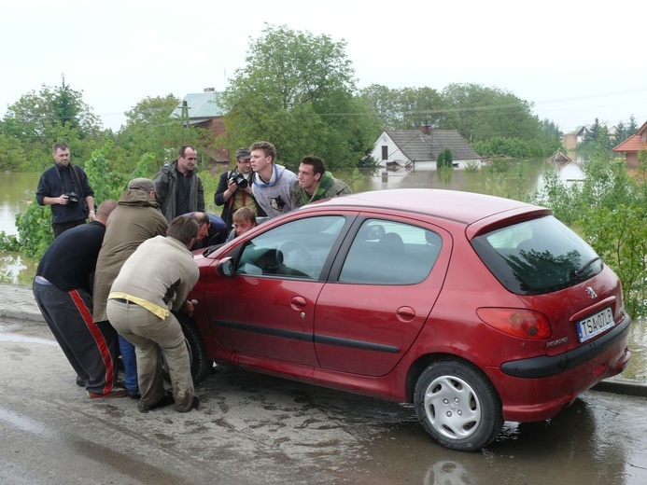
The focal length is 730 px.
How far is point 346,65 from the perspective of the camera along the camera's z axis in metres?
61.1

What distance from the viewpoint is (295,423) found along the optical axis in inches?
209

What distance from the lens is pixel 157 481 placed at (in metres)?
4.41

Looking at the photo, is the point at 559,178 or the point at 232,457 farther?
the point at 559,178

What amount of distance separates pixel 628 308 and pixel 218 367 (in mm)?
4421

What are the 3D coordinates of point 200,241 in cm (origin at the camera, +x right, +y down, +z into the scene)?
(-117, -1, 690)

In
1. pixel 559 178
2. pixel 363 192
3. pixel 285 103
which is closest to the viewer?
pixel 363 192

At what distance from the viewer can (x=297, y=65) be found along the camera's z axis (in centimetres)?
5938

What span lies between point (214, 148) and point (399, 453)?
57182mm

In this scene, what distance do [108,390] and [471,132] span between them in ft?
225

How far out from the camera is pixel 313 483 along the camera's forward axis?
171 inches

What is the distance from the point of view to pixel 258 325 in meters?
5.55

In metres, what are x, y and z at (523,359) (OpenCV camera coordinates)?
(1.19, 0.70, 4.31)

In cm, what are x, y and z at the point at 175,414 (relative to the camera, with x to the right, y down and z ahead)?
(-114, 133, 561)

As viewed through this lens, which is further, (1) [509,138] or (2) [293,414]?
(1) [509,138]

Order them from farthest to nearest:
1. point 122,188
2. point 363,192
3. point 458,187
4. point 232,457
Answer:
point 458,187 → point 122,188 → point 363,192 → point 232,457

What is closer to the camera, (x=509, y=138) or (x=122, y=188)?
(x=122, y=188)

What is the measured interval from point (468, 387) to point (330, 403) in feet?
5.06

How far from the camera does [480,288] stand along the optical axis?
4.45 metres

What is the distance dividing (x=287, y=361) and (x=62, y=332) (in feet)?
6.44

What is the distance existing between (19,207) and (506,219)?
3223 cm

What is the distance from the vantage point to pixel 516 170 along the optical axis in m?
24.3

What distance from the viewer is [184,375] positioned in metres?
5.59
